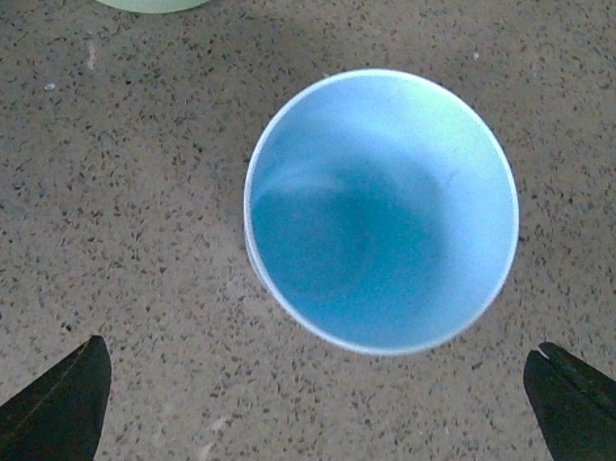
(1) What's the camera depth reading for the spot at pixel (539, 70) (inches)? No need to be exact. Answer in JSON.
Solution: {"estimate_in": 10}
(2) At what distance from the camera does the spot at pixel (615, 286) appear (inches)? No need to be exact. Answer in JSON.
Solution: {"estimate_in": 10}
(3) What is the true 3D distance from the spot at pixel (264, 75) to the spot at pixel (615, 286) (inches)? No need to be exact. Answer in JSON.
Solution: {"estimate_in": 7}
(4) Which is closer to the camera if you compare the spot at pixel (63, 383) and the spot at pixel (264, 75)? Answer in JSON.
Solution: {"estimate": "spot at pixel (63, 383)"}
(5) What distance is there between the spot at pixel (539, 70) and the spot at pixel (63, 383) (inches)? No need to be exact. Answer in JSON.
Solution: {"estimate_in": 10}
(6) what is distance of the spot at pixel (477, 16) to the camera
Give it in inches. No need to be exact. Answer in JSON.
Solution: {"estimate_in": 10}
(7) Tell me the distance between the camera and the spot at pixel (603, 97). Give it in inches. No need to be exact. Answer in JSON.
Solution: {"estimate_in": 11}
